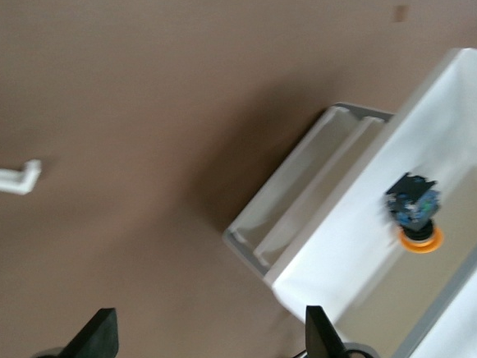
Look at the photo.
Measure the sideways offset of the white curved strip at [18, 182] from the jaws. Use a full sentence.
For the fingers to line up with the white curved strip at [18, 182], the hand should shift 19.0 centimeters to the left.
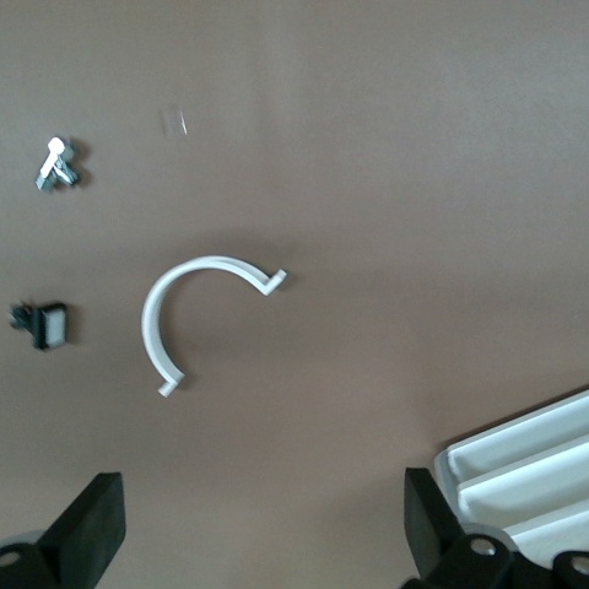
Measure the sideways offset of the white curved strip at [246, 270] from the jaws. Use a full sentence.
For the fingers to line up with the white curved strip at [246, 270], the hand should shift 4.3 centimeters to the left.
